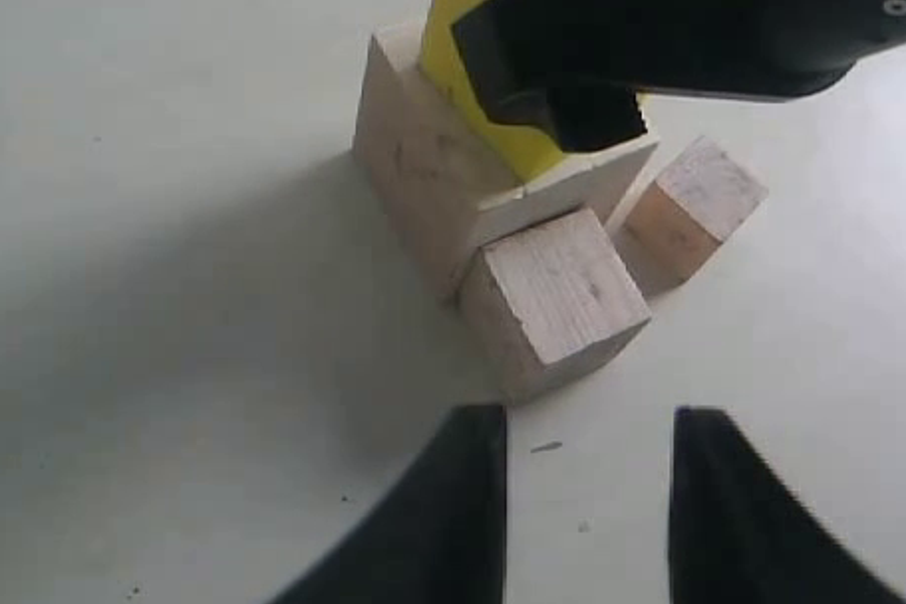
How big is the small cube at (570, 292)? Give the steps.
True size ≈ 6.5 cm
Endpoints: (478, 341), (623, 265)
Size in the image = √((623 − 478)² + (341 − 265)²) = 164 px
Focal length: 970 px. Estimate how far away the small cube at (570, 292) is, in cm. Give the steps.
Distance from the camera = focal length × true size / size in the image = 970 × 6.5 / 164 = 38.4 cm
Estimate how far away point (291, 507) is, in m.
0.344
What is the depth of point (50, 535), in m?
0.320
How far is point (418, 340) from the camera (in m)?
0.386
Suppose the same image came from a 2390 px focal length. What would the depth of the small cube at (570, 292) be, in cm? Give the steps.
Distance from the camera = focal length × true size / size in the image = 2390 × 6.5 / 164 = 94.7 cm
